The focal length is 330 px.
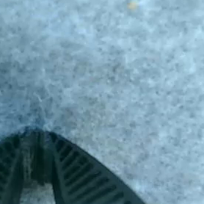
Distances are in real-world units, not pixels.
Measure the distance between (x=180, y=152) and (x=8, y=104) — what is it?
69 millimetres

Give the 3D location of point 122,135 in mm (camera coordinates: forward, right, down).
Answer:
(131, 8, 13)

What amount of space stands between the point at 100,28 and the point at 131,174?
58 mm

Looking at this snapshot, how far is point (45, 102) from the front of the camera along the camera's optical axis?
0.405 ft

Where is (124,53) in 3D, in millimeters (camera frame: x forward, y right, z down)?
(128, 9, -19)

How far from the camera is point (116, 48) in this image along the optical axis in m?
0.127

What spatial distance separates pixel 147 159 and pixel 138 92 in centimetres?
2.6

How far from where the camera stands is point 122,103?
0.425 feet

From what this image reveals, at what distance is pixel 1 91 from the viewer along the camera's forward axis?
0.120m

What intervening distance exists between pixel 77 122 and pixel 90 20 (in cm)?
3.9

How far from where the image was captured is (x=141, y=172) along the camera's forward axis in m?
0.134

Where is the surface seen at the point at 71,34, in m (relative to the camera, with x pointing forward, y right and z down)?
(0.122, -0.011, -0.025)

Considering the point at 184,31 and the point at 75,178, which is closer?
the point at 75,178

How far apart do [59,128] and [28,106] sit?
0.014 m

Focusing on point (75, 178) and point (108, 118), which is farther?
point (108, 118)

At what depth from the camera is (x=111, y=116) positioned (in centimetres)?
12.9

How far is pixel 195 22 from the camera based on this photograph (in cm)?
13.2

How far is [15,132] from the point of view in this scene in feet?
0.402

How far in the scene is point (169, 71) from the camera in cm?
13.2

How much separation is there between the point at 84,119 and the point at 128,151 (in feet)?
0.070
